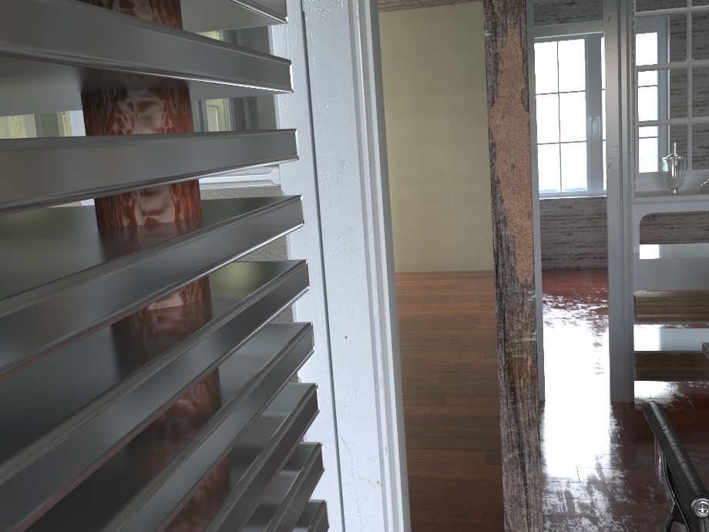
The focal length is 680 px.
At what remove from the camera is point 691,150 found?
399cm

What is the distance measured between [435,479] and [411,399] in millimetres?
1003

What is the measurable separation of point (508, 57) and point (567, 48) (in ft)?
22.5

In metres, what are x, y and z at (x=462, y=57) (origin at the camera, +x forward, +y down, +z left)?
(7.43, -2.31, -1.20)

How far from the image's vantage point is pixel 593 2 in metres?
3.67

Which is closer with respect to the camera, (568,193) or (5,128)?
(5,128)

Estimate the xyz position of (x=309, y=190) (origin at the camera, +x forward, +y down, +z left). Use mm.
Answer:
(1489, -165, 98)

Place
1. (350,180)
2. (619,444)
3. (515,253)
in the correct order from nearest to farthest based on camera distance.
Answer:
(515,253) < (350,180) < (619,444)

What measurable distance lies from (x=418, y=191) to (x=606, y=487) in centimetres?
507

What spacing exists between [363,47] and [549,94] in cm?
655

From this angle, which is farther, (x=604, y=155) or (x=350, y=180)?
(x=604, y=155)

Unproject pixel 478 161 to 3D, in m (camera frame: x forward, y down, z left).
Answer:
(7.62, -1.18, -1.40)

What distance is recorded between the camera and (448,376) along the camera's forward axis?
15.3 ft

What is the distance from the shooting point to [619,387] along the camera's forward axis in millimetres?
4036

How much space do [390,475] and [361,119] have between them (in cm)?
81

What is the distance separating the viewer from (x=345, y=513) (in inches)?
63.7

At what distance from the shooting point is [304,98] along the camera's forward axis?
1.45 meters

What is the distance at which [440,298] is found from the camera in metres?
6.74

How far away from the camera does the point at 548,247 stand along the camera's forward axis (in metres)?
7.65

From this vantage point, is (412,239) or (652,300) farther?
(412,239)

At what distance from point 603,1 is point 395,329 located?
2.89m

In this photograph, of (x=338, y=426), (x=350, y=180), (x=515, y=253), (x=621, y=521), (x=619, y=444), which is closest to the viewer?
(x=515, y=253)

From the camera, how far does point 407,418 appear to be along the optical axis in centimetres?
405
